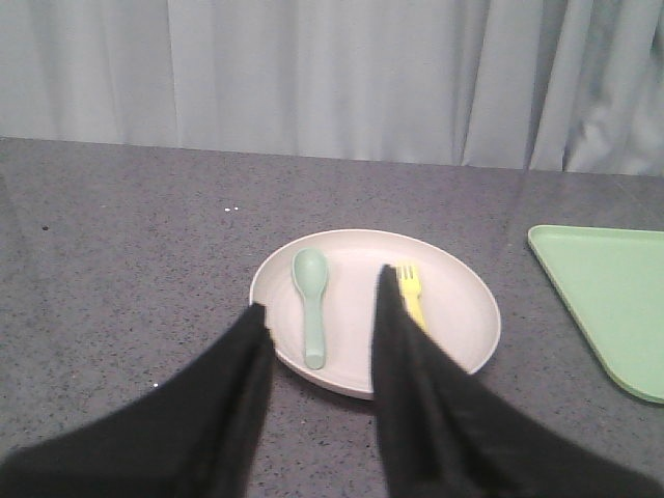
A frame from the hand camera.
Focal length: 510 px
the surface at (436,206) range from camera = 27.1 in
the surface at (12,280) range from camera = 19.7 in
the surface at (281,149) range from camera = 31.5 in
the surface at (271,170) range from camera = 29.6 in
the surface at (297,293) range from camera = 19.7 in
